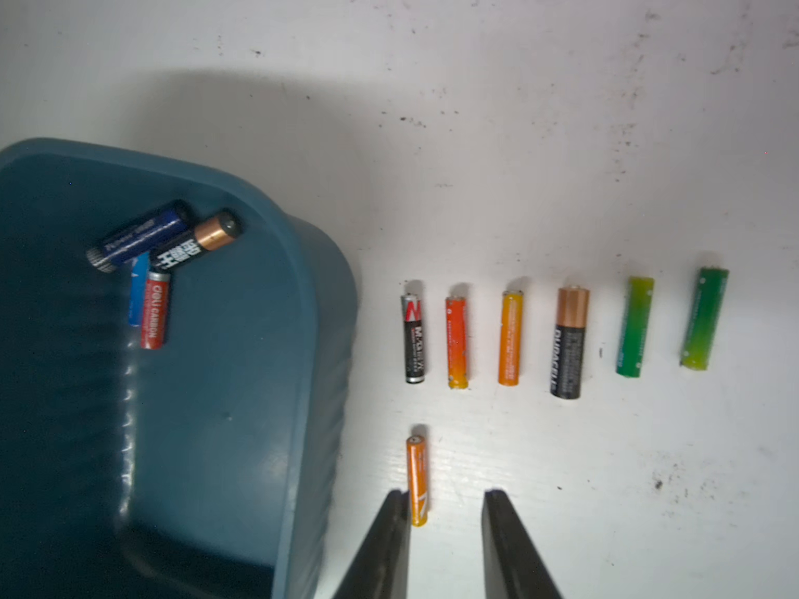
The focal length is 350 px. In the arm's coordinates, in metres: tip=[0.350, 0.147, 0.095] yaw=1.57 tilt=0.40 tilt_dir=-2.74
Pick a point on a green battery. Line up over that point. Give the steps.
Green battery: at (712, 278)
Going straight down, the gripper lands at: (465, 399)
Error right in the image ~ 0.107 m
Error up in the image ~ 0.059 m
Image right, in the arm's axes = (cos(yaw), sin(yaw)) = (cos(1.57), sin(1.57)) = (0.001, 1.000)
Image up, in the arm's axes = (-sin(yaw), cos(yaw)) = (-1.000, 0.001)
Move = error right * image right + error up * image up = 0.107 * (0.001, 1.000) + 0.059 * (-1.000, 0.001) = (-0.059, 0.107) m
New position = tip + move = (0.350, 0.147) + (-0.059, 0.107) = (0.291, 0.254) m
Distance to move = sqrt((-0.059)**2 + 0.107**2) = 0.122 m
Lined up already (within 0.02 m)? 0.122 >= 0.02, so no
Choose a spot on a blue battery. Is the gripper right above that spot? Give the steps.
Blue battery: at (143, 235)
Going straight down, the gripper lands at: (465, 399)
Error right in the image ~ -0.168 m
Error up in the image ~ 0.078 m
Image right, in the arm's axes = (cos(yaw), sin(yaw)) = (cos(1.57), sin(1.57)) = (0.001, 1.000)
Image up, in the arm's axes = (-sin(yaw), cos(yaw)) = (-1.000, 0.001)
Move = error right * image right + error up * image up = -0.168 * (0.001, 1.000) + 0.078 * (-1.000, 0.001) = (-0.078, -0.168) m
New position = tip + move = (0.350, 0.147) + (-0.078, -0.168) = (0.272, -0.021) m
Distance to move = sqrt((-0.078)**2 + (-0.168)**2) = 0.185 m
Lined up (within 0.02 m)? 0.185 >= 0.02, so no
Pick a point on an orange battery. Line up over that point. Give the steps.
Orange battery: at (417, 467)
Going straight down, the gripper lands at: (465, 399)
Error right in the image ~ -0.023 m
Error up in the image ~ -0.033 m
Image right, in the arm's axes = (cos(yaw), sin(yaw)) = (cos(1.57), sin(1.57)) = (0.001, 1.000)
Image up, in the arm's axes = (-sin(yaw), cos(yaw)) = (-1.000, 0.001)
Move = error right * image right + error up * image up = -0.023 * (0.001, 1.000) + (-0.033) * (-1.000, 0.001) = (0.033, -0.023) m
New position = tip + move = (0.350, 0.147) + (0.033, -0.023) = (0.383, 0.124) m
Distance to move = sqrt(0.033**2 + (-0.023)**2) = 0.040 m
Lined up already (within 0.02 m)? 0.040 >= 0.02, so no
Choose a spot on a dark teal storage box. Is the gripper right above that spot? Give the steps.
Dark teal storage box: at (147, 469)
Going straight down, the gripper lands at: (465, 399)
Error right in the image ~ -0.197 m
Error up in the image ~ -0.054 m
Image right, in the arm's axes = (cos(yaw), sin(yaw)) = (cos(1.57), sin(1.57)) = (0.001, 1.000)
Image up, in the arm's axes = (-sin(yaw), cos(yaw)) = (-1.000, 0.001)
Move = error right * image right + error up * image up = -0.197 * (0.001, 1.000) + (-0.054) * (-1.000, 0.001) = (0.054, -0.197) m
New position = tip + move = (0.350, 0.147) + (0.054, -0.197) = (0.404, -0.050) m
Distance to move = sqrt(0.054**2 + (-0.197)**2) = 0.204 m
Lined up (within 0.02 m)? 0.204 >= 0.02, so no
